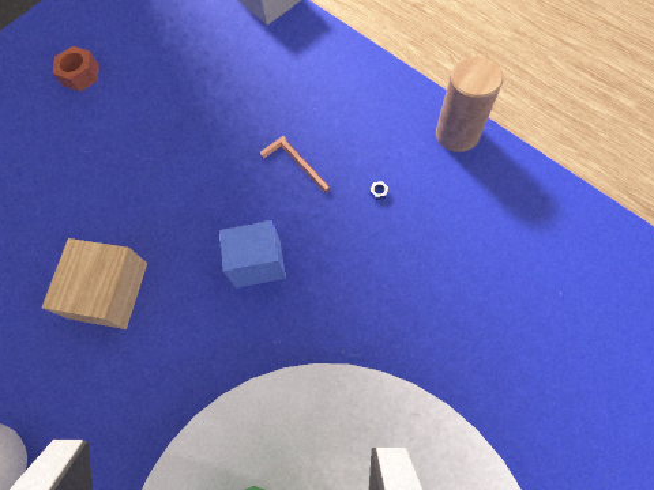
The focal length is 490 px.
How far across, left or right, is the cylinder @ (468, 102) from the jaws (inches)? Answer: Right 4.1 in.
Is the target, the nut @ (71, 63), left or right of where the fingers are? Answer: Left.
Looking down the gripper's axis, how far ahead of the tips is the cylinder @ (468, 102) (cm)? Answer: ~17.0 cm.
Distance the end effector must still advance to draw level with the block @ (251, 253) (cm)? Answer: ~14.8 cm.
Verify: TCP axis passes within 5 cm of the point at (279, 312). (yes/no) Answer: Yes.
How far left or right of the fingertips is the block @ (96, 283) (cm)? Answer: Left 9.5 cm.
